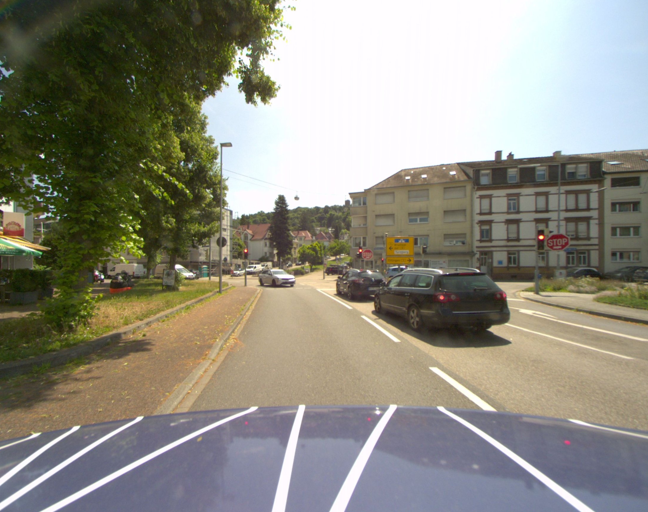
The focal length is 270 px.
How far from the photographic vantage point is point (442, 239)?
3574 centimetres

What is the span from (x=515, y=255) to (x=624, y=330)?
102 ft

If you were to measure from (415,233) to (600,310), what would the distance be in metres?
27.3

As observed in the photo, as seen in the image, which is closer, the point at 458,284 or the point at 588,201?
the point at 458,284

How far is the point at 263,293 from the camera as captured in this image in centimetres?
1734

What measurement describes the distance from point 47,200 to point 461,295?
27.5ft

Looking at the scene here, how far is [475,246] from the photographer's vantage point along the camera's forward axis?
34.9 m

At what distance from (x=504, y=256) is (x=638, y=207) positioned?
14345mm

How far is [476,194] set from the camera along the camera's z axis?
35.2 metres

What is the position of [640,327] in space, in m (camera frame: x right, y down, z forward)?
(8.17, 1.90, 7.67)

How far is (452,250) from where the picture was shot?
116 ft

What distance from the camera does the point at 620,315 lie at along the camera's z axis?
887 cm

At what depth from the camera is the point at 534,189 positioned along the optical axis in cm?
3459

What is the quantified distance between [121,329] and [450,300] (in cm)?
711

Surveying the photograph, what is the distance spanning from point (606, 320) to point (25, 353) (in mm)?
13986

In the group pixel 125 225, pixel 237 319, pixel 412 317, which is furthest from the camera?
pixel 237 319

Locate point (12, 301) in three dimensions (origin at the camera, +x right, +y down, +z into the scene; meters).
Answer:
(-14.11, 2.06, 10.93)

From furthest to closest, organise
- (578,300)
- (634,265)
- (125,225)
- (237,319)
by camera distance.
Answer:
1. (634,265)
2. (578,300)
3. (237,319)
4. (125,225)

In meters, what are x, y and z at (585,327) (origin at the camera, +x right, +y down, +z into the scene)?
(6.87, 1.94, 7.68)

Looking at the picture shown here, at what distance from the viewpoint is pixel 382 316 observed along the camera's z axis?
9.01m

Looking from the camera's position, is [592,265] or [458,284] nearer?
[458,284]

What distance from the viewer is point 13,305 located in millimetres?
9028

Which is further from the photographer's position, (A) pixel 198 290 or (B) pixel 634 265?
(B) pixel 634 265
